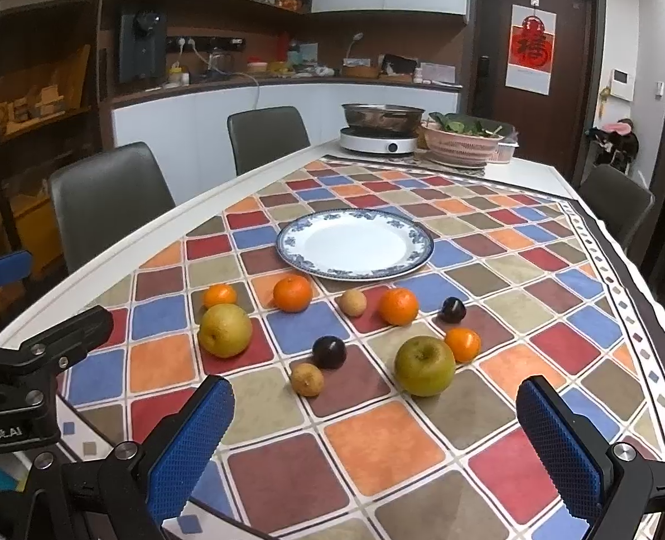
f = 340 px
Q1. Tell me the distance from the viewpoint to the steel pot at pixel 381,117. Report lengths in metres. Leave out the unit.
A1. 0.913

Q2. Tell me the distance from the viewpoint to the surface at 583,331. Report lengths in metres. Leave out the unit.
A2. 0.316

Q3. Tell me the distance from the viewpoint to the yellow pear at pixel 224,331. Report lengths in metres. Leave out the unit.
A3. 0.281

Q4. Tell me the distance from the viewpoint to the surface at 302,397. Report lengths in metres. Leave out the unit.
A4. 0.266

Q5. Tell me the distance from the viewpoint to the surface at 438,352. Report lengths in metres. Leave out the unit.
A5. 0.247

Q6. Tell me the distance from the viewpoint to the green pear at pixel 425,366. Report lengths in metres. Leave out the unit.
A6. 0.240

